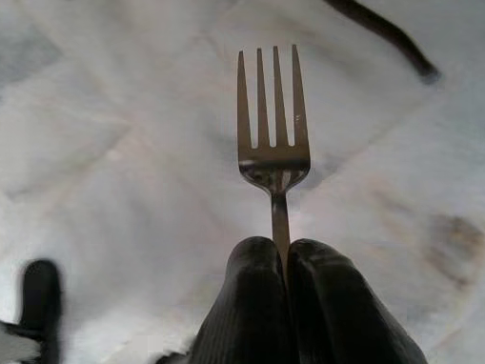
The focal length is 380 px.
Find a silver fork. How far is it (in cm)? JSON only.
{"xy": [275, 167], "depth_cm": 12.2}
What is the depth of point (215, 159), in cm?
64.0
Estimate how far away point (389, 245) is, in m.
0.630
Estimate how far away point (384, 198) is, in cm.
63.0
